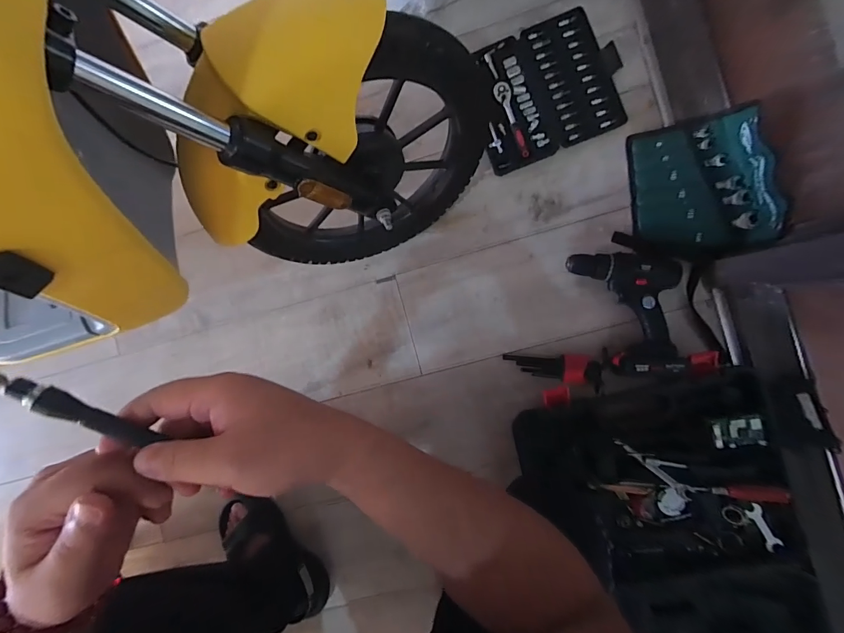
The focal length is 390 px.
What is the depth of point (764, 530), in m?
0.638
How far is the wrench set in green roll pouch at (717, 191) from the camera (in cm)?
63.5
